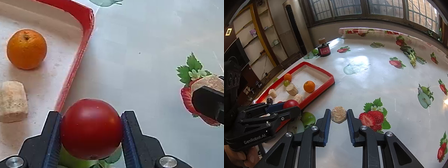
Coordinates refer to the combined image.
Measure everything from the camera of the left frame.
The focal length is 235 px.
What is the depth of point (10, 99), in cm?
15.9
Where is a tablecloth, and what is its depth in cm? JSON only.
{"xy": [159, 36], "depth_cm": 28.3}
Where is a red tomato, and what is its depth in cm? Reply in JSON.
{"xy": [91, 128], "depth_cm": 10.3}
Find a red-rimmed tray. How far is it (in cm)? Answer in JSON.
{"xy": [77, 57], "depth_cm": 20.8}
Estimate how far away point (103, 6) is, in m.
0.293
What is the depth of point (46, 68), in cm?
21.3
